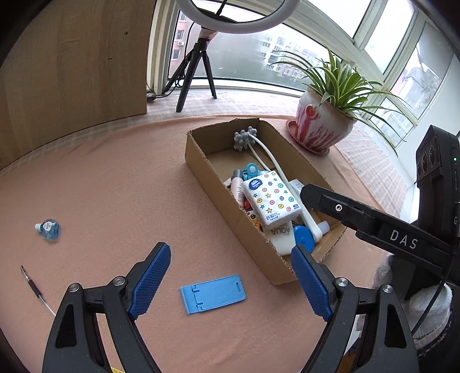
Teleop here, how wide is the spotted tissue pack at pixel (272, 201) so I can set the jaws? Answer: about 5.5 cm
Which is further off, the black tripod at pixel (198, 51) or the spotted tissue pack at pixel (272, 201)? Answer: the black tripod
